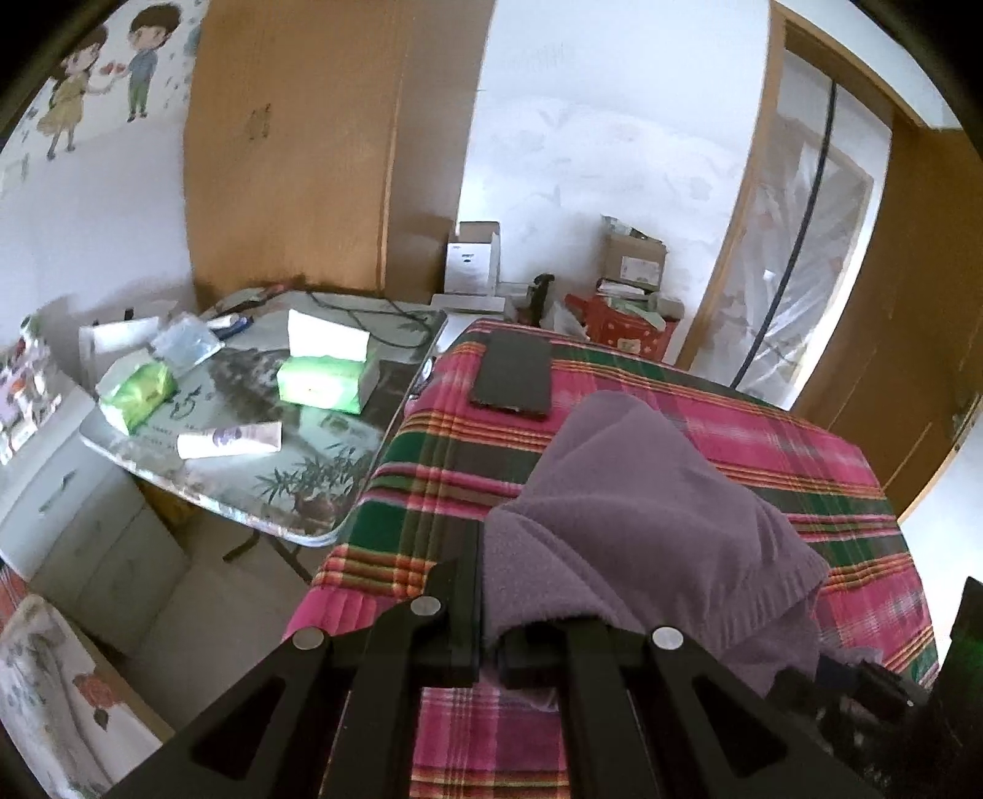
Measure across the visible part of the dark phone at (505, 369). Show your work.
Physical span ≈ 7.7 cm
Endpoints: (480, 364), (550, 379)
Span in pixels = √((550 − 480)² + (379 − 364)²) = 72 px
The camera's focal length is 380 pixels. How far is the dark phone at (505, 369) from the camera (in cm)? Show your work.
Depth = focal length × physical span ÷ span in pixels = 380 × 7.7 ÷ 72 = 40.6 cm
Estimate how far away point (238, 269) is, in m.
0.914
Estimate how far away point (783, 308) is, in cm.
130.2
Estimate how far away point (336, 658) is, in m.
0.064
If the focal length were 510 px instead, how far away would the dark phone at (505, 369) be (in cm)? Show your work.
Depth = focal length × physical span ÷ span in pixels = 510 × 7.7 ÷ 72 = 54.5 cm
